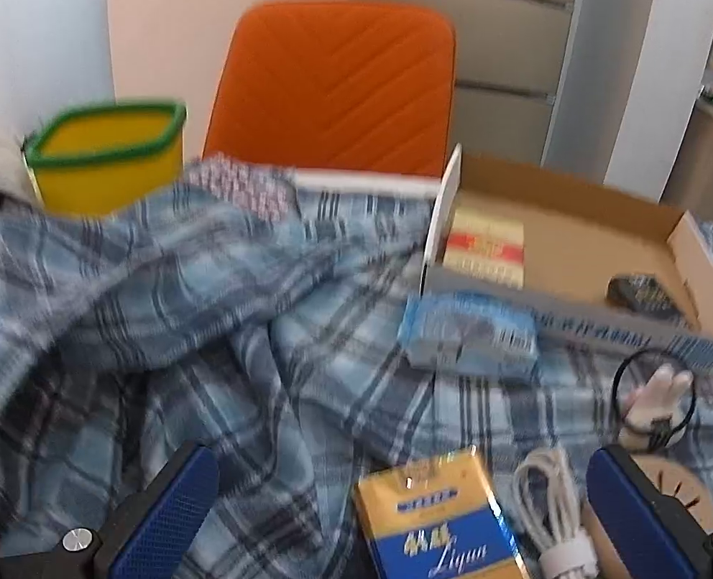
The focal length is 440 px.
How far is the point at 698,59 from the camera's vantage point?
2.741 feet

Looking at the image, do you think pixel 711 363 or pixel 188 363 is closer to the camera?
pixel 188 363

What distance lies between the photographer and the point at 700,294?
0.288m

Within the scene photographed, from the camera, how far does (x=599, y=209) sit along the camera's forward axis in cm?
36.9

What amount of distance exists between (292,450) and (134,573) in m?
0.122

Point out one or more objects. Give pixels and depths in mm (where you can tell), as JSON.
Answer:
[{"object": "coiled white cable", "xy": [567, 565]}, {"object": "blue plaid cloth", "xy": [64, 335]}, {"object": "pale blue tissue packet", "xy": [470, 335], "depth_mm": 229}]

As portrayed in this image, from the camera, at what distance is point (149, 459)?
16.4cm

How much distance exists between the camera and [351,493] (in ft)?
0.582

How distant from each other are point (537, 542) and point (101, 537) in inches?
6.36

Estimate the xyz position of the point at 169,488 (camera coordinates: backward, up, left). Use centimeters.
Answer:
(-8.4, -4.3, 4.2)

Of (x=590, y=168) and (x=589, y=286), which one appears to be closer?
(x=589, y=286)

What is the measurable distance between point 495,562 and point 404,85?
565 mm

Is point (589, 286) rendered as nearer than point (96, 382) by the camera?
No

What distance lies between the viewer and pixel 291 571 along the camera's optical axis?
150 mm

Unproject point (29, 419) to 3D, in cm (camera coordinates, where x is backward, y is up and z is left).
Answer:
(-14.6, -5.2, 14.4)

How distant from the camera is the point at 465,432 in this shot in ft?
0.691

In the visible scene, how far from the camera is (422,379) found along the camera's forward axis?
240 millimetres

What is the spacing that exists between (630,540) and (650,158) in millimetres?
1348
